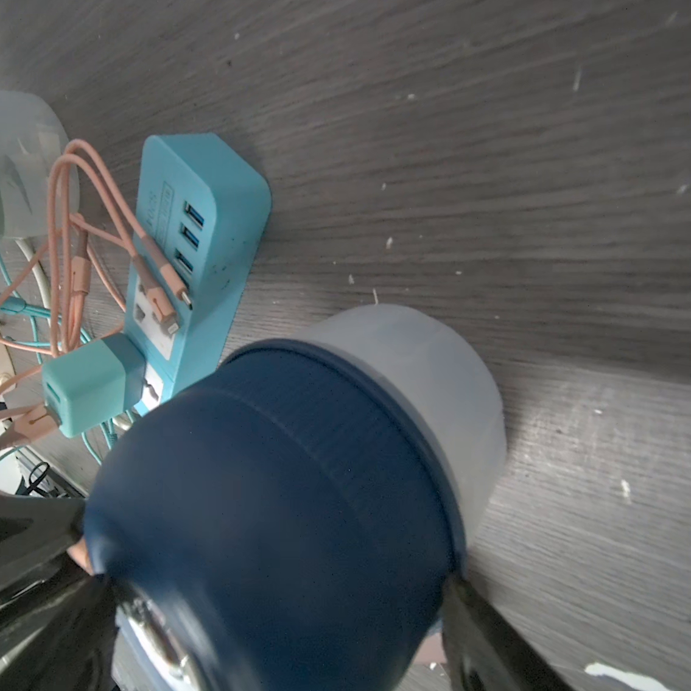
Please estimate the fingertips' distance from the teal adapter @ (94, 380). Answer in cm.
15.9 cm

